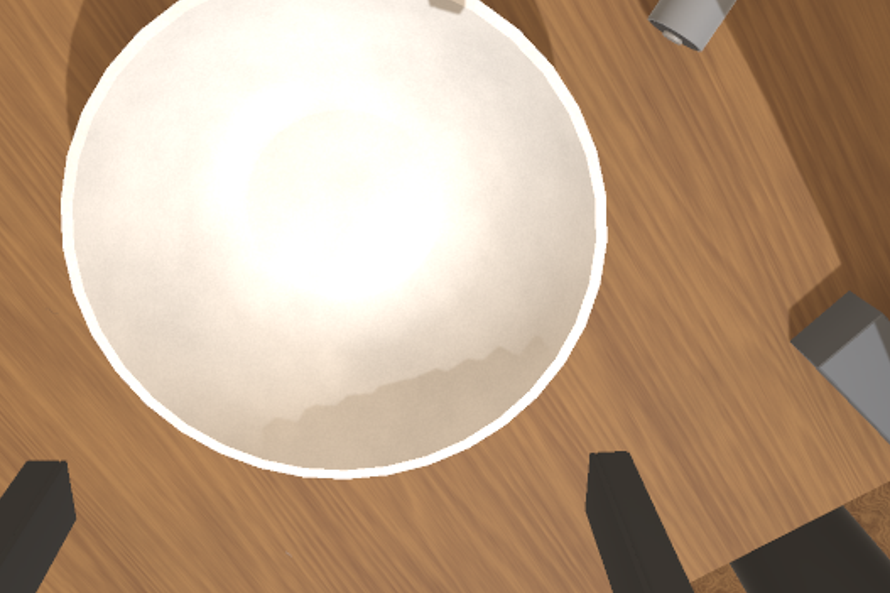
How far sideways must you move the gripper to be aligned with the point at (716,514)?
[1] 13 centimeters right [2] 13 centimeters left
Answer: 1
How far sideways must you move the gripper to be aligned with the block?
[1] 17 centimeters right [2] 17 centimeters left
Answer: 1
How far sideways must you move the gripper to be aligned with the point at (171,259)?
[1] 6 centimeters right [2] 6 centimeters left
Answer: 2
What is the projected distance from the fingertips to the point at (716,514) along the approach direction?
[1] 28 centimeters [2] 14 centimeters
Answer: 2
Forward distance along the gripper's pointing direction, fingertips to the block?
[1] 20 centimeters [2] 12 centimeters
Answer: 2
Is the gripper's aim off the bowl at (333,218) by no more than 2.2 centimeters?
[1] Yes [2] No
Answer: 1
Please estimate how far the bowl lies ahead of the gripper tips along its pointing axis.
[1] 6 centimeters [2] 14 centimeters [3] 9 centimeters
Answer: 2
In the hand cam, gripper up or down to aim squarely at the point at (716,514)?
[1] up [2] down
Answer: 2
